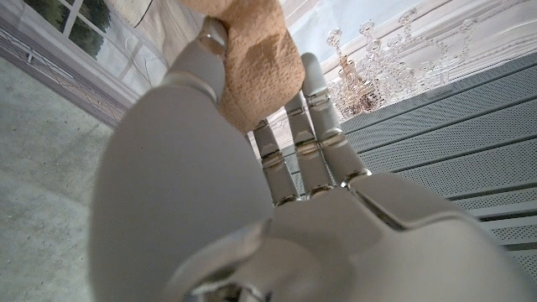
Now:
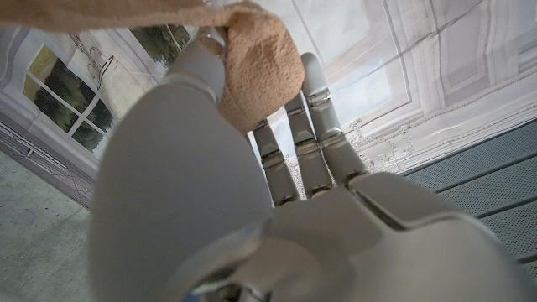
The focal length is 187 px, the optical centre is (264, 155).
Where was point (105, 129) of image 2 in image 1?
[104, 29]
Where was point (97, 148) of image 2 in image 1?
[100, 55]
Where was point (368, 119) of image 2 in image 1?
[426, 9]
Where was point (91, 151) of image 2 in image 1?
[94, 58]
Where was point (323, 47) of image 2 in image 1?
out of view
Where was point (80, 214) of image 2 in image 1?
[99, 129]
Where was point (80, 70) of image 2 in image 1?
out of view
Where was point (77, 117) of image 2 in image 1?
[68, 10]
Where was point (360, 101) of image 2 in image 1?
out of view
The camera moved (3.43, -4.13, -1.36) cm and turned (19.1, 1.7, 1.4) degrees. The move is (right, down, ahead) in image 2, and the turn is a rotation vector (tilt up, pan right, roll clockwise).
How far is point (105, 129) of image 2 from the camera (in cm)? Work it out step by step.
Same point in image 1: (104, 29)
Lens distortion: small, but non-square pixels can throw off triangulation
Depth by eye ~ 49.8 cm
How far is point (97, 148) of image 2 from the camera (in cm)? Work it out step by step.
Same point in image 1: (100, 55)
Lens distortion: small, but non-square pixels can throw off triangulation
Depth by eye ~ 52.8 cm
